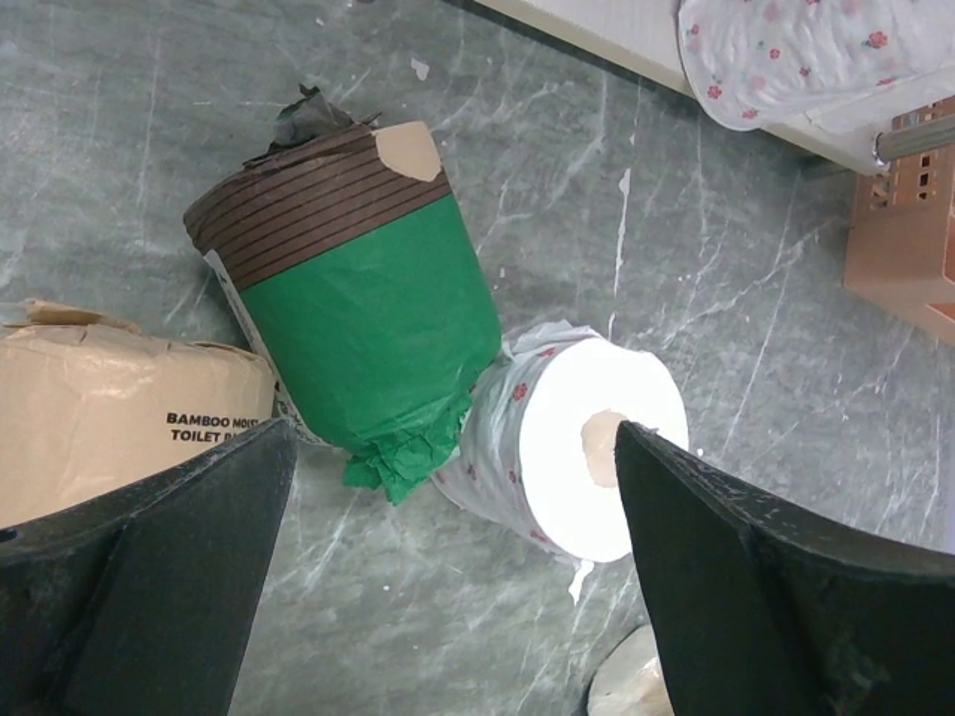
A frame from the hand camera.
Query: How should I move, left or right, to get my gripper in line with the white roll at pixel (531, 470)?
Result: Right.
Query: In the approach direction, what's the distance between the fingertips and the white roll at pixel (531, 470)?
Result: 50 millimetres.
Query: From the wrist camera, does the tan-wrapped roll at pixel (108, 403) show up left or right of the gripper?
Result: Left.
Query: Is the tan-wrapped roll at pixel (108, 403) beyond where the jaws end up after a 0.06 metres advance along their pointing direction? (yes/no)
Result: No.
